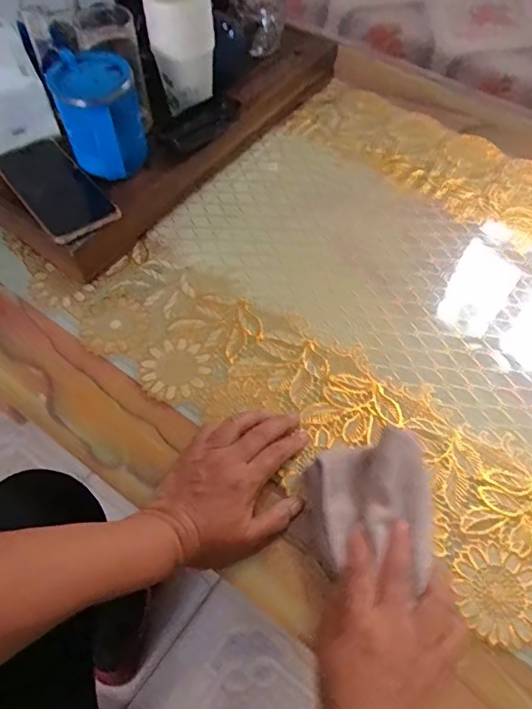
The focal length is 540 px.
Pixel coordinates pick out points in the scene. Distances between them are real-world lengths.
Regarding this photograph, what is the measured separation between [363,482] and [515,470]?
0.150m

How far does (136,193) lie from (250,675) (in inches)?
27.90

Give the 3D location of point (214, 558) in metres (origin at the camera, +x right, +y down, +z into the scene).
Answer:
(-0.042, 0.166, 0.435)

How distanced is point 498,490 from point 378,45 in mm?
1015

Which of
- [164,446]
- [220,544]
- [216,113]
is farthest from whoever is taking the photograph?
[216,113]

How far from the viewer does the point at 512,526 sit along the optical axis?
18.54 inches

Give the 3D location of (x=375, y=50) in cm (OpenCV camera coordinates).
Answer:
(23.4, -65.0, 114.2)

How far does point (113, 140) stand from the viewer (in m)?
0.549

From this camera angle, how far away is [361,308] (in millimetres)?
599

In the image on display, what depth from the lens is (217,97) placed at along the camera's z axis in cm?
67.4

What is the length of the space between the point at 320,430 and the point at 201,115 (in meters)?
0.413

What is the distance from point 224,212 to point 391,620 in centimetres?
48.2

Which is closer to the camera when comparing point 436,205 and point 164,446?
point 164,446

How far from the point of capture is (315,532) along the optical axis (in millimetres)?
458

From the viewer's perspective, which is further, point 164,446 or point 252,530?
point 164,446

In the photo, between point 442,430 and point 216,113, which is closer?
point 442,430

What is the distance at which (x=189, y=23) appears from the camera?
601 millimetres

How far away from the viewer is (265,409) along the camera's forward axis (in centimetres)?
52.0

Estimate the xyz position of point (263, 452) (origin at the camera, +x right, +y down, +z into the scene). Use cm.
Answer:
(-0.2, 8.6, 46.8)

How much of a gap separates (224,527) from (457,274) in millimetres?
390

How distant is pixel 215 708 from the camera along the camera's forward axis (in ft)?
2.574

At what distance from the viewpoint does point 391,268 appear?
62.3cm

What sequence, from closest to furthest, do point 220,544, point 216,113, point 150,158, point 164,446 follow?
1. point 220,544
2. point 164,446
3. point 150,158
4. point 216,113
